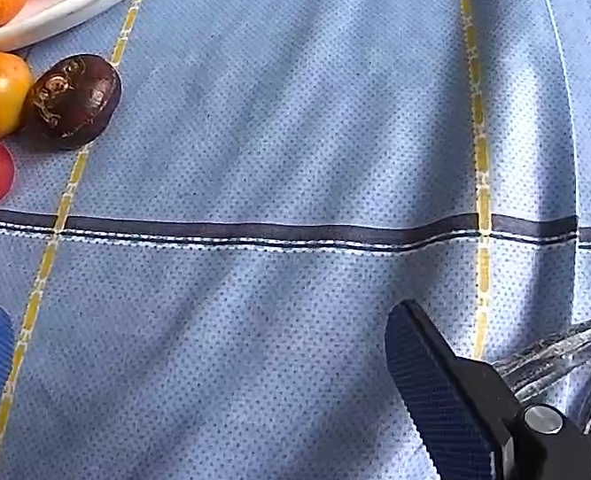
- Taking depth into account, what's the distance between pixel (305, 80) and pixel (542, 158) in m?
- Straight line: 0.098 m.
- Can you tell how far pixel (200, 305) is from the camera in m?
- Close to 0.181 m.
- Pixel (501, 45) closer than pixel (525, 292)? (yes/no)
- No
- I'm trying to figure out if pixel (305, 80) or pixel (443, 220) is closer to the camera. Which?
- I'd say pixel (443, 220).
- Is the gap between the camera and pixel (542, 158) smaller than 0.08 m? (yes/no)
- No
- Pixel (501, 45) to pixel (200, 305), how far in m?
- Around 0.153 m.
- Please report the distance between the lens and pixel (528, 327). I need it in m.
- Depth: 0.164 m.
